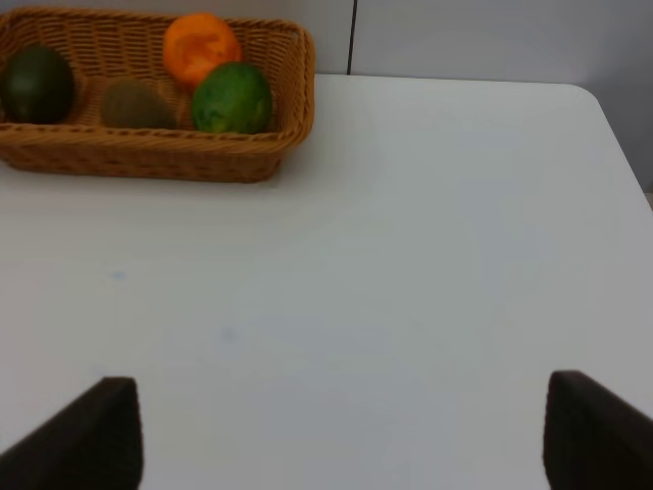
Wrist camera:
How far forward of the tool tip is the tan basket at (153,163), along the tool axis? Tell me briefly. Around 40.5 centimeters to go.
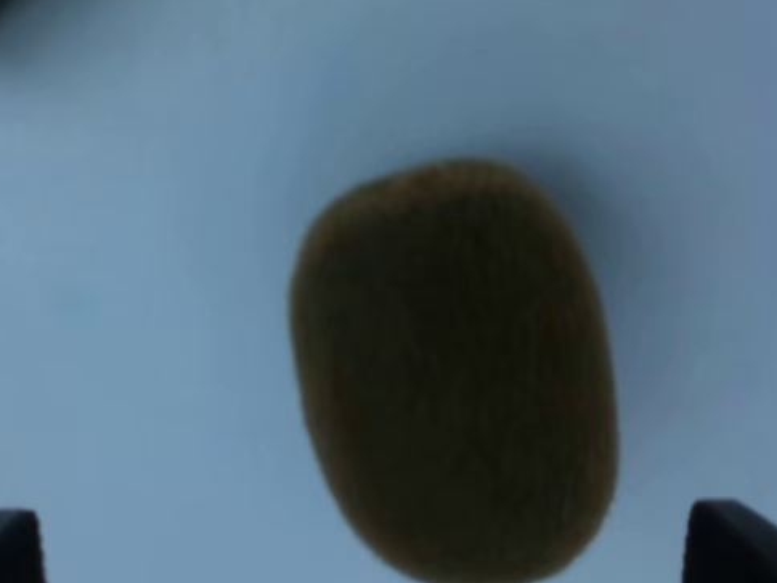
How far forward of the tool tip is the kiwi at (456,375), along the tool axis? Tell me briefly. Around 4.8 centimeters to go.
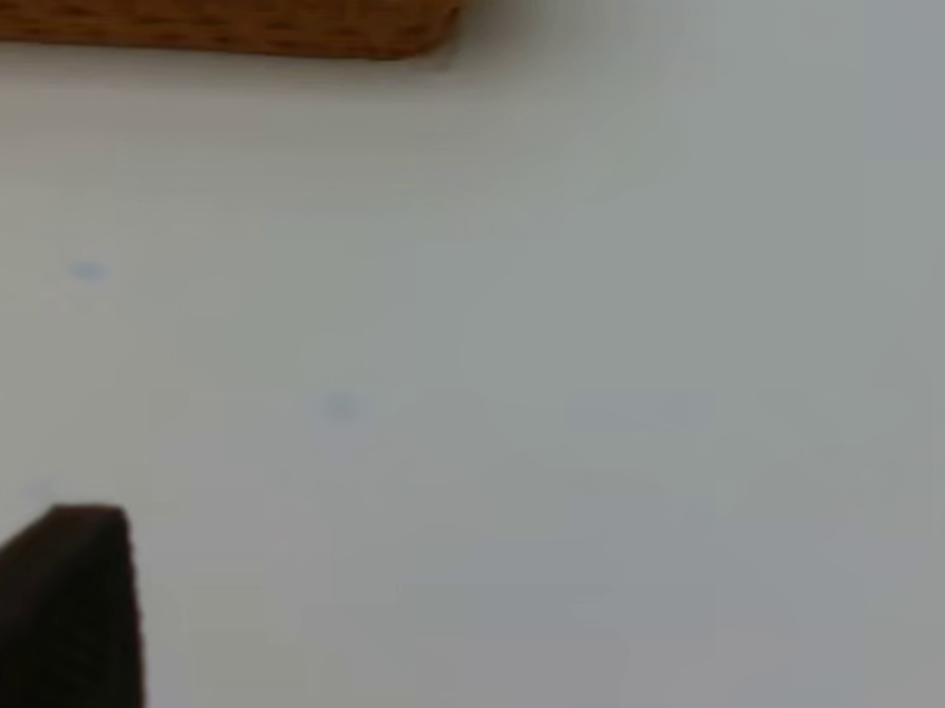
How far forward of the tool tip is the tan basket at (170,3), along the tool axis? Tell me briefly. Around 39.9 centimeters to go.
